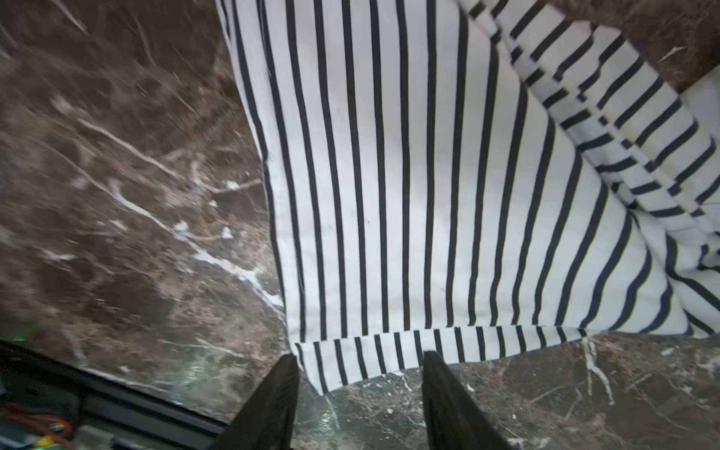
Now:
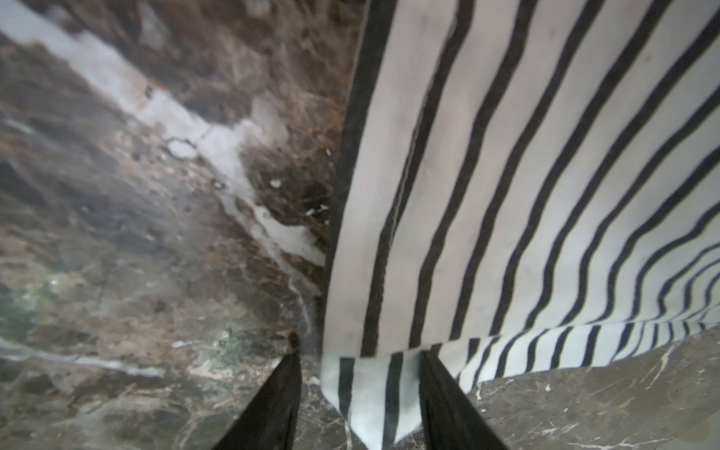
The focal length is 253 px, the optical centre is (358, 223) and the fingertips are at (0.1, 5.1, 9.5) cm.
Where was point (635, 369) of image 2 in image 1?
[563, 378]
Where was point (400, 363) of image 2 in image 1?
[339, 345]
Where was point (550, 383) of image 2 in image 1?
[469, 383]
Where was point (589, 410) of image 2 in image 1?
[548, 422]
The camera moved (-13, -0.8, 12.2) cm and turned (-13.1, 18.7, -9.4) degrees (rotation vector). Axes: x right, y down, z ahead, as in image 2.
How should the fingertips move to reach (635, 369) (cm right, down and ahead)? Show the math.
Same point in image 1: (563, 378)
Lens distortion: small
With the camera's turn undone = (563, 378) rotated by (13.1, -18.7, 9.4) degrees = (423, 308)
Shift in x = 423 - 635 = -212 px
Pixels from centre = 423 - 358 = 65 px
Depth = (focal length · move right - pixels from centre · move ahead) / shift = (253 · (-13) - 65 · 12.2) / (-212) = (-3289 - 793) / (-212) = -4082 / (-212) = 19.3 cm
Right of the camera ≈ 21.2 cm
Down from the camera ≈ 10.5 cm
From the fingertips = (right, down, depth) - fingertips = (21.2, 10.5, 19.3) - (0.1, 5.1, 9.5) = (21.1, 5.4, 9.8) cm
Between the fingers? no
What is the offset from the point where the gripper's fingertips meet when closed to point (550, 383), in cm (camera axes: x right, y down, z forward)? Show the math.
Same point in image 1: (469, 383)
Lens distortion: small
With the camera's turn undone = (469, 383) rotated by (13.1, -18.7, 9.4) degrees = (355, 311)
Shift in x = 355 - 550 = -195 px
Pixels from centre = 355 - 358 = -3 px
Depth = (focal length · move right - pixels from centre · move ahead) / shift = (253 · (-13) - (-3) · 12.2) / (-195) = (-3289 - (-36.6)) / (-195) = -3252.4 / (-195) = 16.7 cm
Right of the camera ≈ 12.7 cm
Down from the camera ≈ 9.9 cm
From the fingertips = (right, down, depth) - fingertips = (12.7, 9.9, 16.7) - (0.1, 5.1, 9.5) = (12.6, 4.8, 7.2) cm
Between the fingers? no
